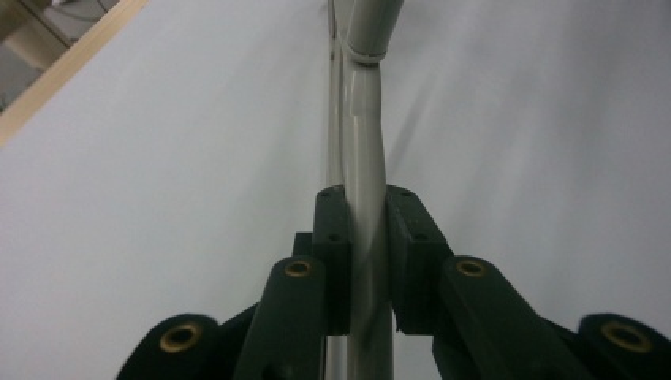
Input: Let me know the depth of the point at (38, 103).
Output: 34 cm
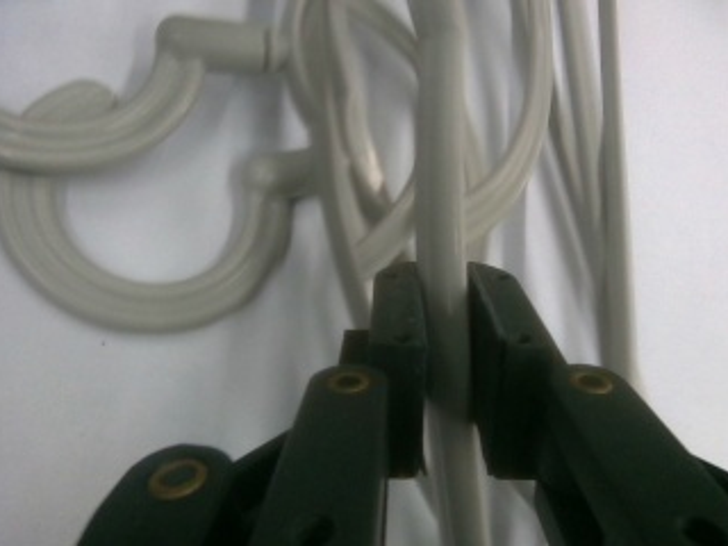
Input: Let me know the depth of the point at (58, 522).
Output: 11 cm
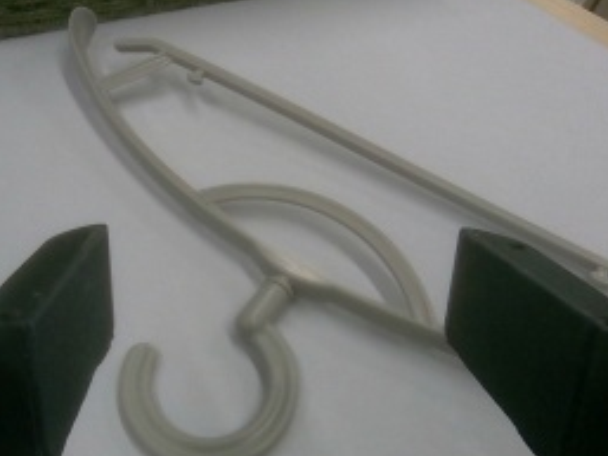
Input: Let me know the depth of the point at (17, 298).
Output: 7 cm
